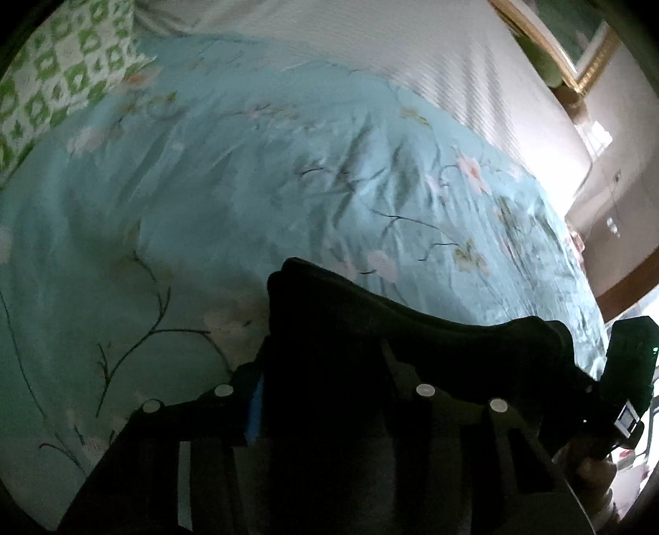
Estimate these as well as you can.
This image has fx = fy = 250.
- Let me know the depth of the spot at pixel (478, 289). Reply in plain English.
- Along the camera's viewing axis, the spot at pixel (478, 289) is 9.6 inches out.
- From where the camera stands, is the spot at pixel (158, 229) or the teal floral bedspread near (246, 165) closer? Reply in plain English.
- In the depth comparison of the spot at pixel (158, 229) and the teal floral bedspread near (246, 165), the closer one is the spot at pixel (158, 229).
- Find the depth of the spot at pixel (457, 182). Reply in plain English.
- The camera's distance to the spot at pixel (457, 182) comes out to 13.3 inches.
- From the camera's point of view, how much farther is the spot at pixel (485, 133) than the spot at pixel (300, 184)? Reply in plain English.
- The depth gap between the spot at pixel (300, 184) and the farther spot at pixel (485, 133) is 9.2 inches.
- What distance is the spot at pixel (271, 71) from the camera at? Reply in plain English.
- The range from the camera to the spot at pixel (271, 71) is 10.8 inches.
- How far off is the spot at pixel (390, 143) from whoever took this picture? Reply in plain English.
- From the viewpoint of this photo, the spot at pixel (390, 143) is 11.7 inches away.
